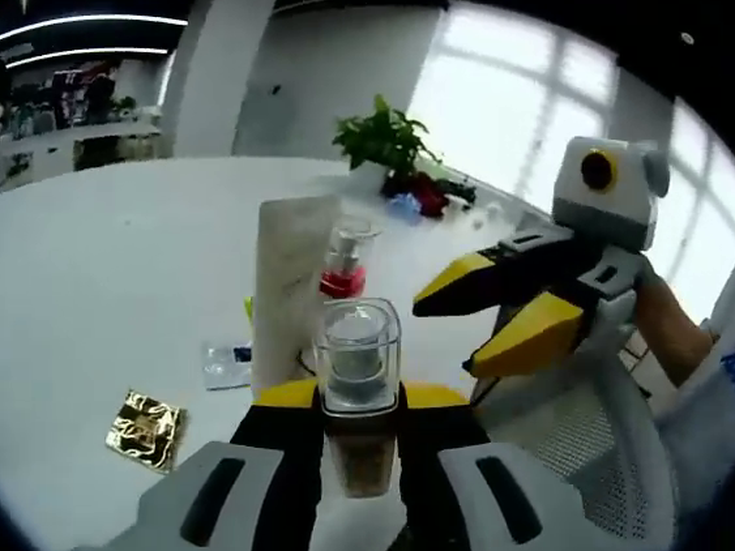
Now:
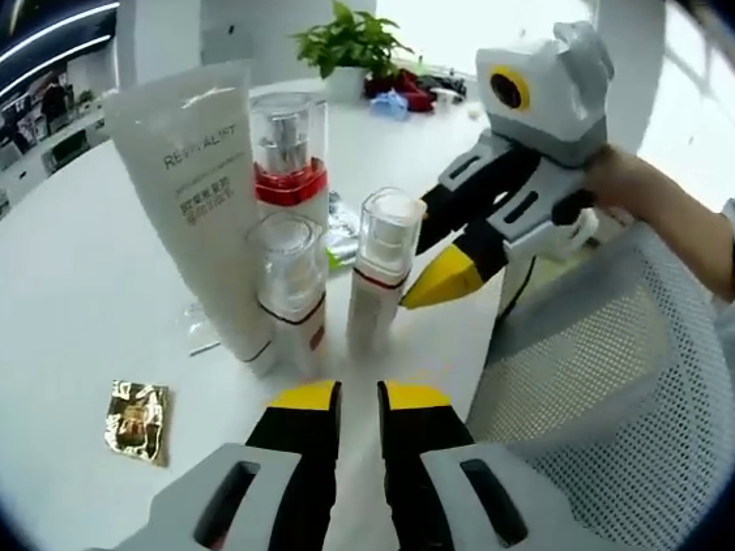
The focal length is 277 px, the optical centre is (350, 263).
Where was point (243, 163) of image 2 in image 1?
[321, 266]
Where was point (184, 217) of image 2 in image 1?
[281, 294]
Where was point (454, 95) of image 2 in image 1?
[463, 203]
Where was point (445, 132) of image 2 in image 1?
[449, 239]
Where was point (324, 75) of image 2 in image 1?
[353, 165]
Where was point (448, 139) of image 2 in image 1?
[450, 246]
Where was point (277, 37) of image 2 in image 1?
[316, 111]
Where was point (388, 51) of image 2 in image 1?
[413, 153]
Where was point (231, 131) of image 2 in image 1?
[321, 243]
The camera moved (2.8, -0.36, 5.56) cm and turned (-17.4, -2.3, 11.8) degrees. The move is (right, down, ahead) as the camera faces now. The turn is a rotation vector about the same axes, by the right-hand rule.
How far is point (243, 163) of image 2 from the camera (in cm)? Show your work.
Match in image 1: (321, 266)
Lens distortion: too large to triangulate
Depth by eye ≈ 10.0 cm
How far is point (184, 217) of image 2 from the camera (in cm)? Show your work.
Match in image 1: (281, 294)
Lens distortion: too large to triangulate
Depth by eye ≈ 8.3 cm
